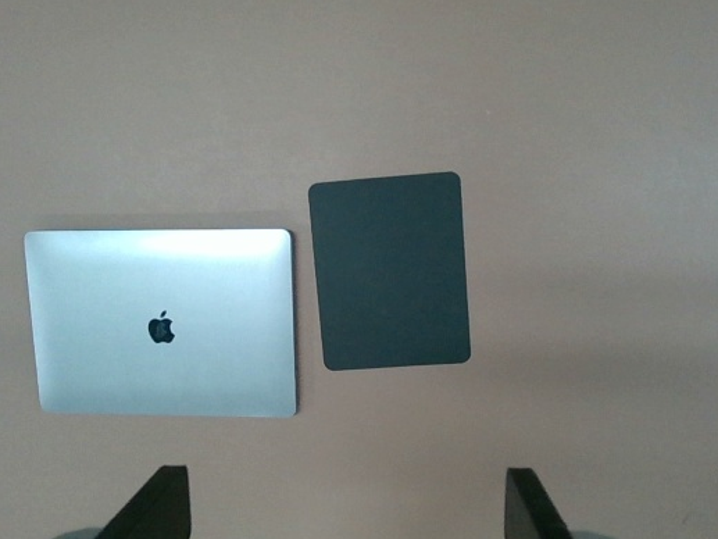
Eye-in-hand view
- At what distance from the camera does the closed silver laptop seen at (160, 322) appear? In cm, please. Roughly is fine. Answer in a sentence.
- The distance from the camera to the closed silver laptop seen at (160, 322) comes out to 61 centimeters.
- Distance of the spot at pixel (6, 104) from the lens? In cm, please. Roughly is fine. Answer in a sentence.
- The distance between the lens and the spot at pixel (6, 104) is 62 centimeters.
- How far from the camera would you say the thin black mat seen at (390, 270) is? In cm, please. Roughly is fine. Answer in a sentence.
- As far as I can tell, the thin black mat seen at (390, 270) is 59 centimeters from the camera.
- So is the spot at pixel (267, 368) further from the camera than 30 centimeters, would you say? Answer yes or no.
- yes
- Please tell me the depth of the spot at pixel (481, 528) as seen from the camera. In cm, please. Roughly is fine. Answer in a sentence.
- The estimated depth of the spot at pixel (481, 528) from the camera is 61 centimeters.
